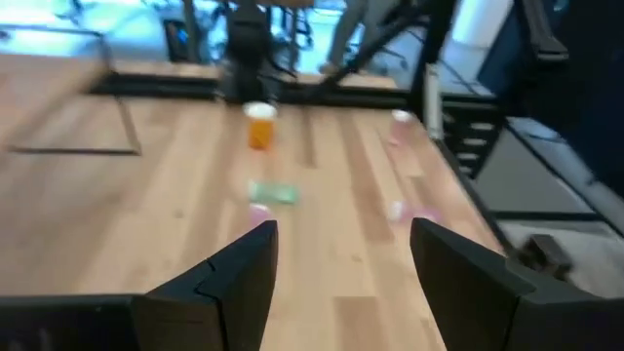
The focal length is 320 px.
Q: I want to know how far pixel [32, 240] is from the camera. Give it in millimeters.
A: The depth is 355 mm.
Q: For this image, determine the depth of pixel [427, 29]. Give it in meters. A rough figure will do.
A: Somewhere near 0.60 m.
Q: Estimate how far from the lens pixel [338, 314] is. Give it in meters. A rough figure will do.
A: Approximately 0.33 m.
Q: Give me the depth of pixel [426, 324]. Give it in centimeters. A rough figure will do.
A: I'd estimate 33 cm.
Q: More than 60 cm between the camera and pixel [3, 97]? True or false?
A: false
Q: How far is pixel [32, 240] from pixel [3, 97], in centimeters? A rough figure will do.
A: Roughly 16 cm.
